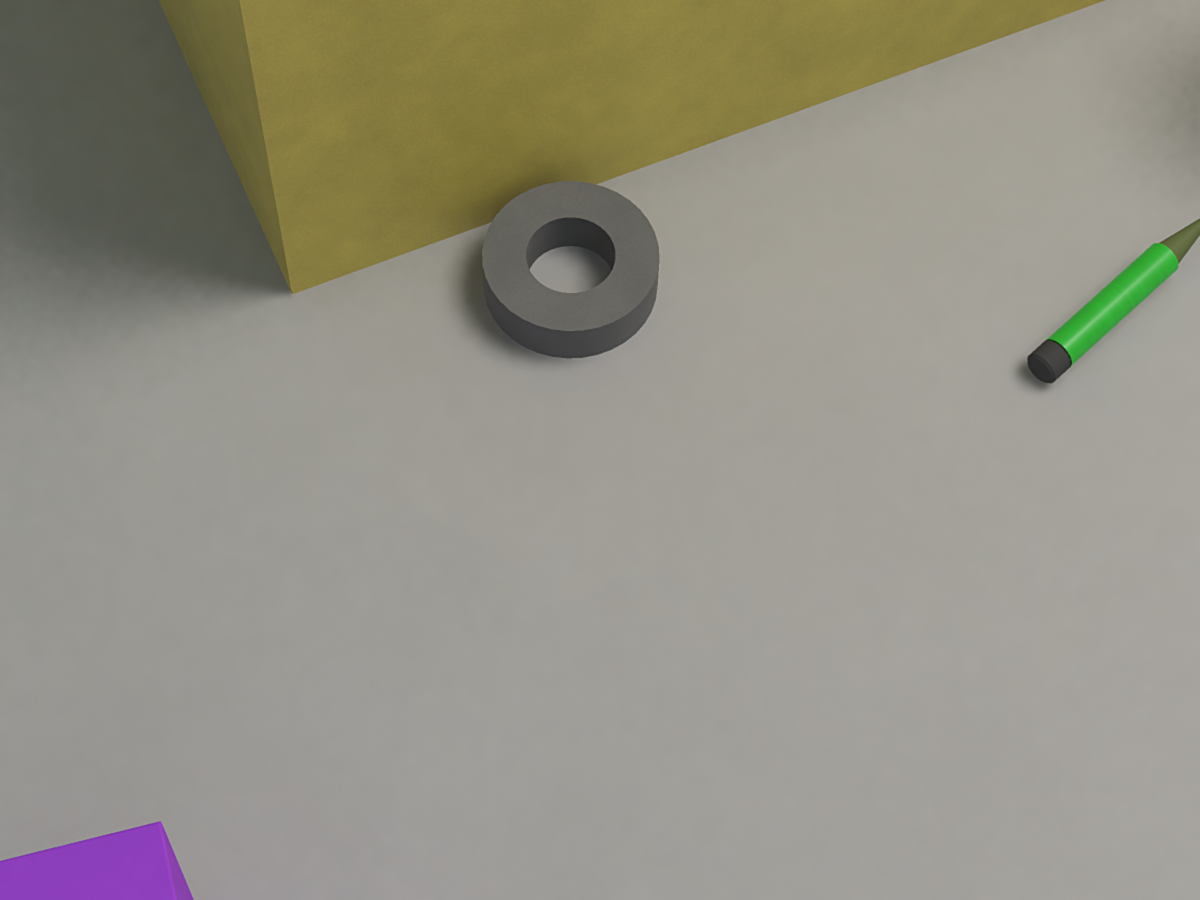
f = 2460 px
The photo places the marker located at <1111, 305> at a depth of 88 cm.
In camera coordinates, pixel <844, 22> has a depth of 89 cm.
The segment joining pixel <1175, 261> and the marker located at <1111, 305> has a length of 3 cm.
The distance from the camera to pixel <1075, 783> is 81 cm.
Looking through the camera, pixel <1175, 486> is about 86 cm away.
